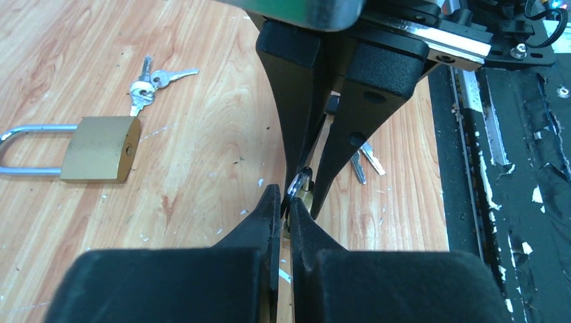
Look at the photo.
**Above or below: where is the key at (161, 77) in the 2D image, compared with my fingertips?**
Above

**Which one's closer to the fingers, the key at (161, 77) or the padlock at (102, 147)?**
The padlock

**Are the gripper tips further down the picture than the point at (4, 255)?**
No

